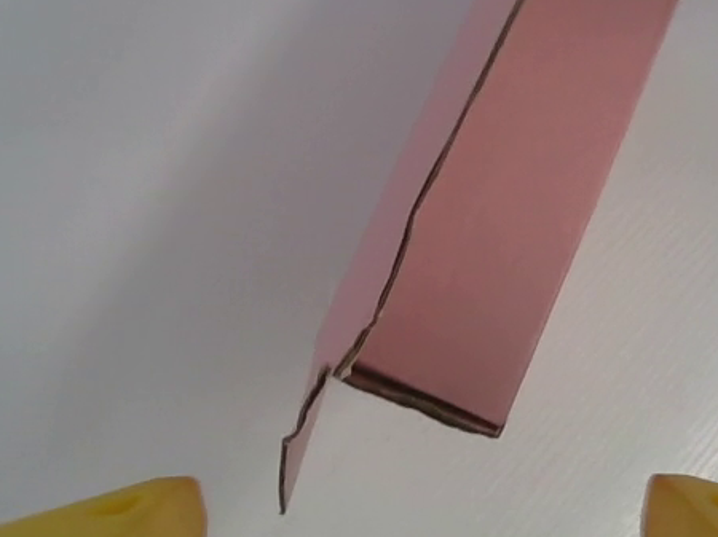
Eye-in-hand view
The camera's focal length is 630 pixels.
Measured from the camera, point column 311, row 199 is 24.3 cm away.
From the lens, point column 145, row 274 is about 24.9 cm away.
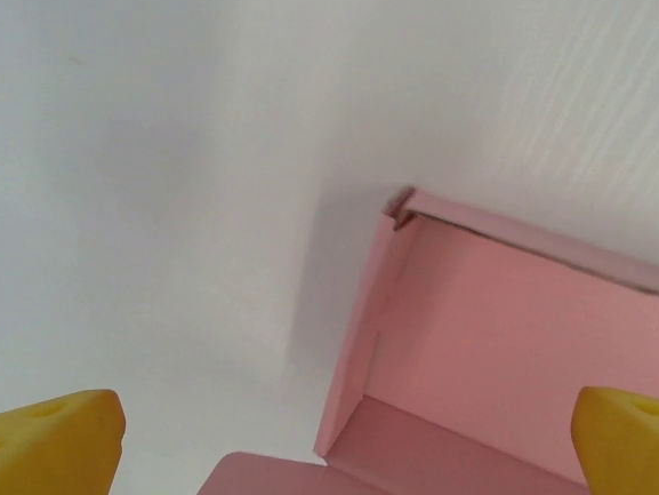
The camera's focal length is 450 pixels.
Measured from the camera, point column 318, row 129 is 16.9 cm away.
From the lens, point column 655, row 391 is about 15.9 cm away.
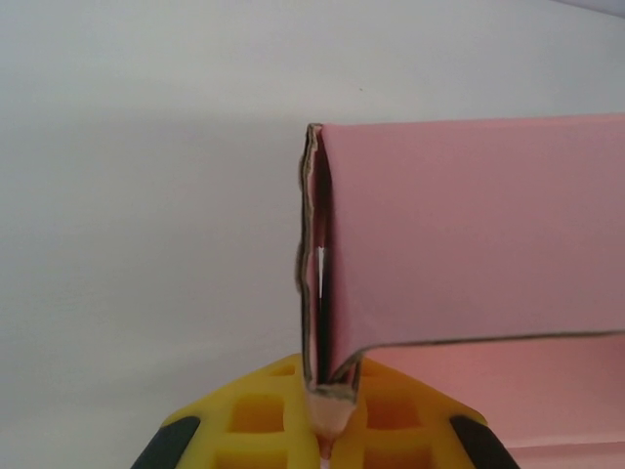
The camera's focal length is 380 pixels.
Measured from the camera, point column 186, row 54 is 28.8 cm away.
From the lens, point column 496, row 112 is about 38.6 cm away.
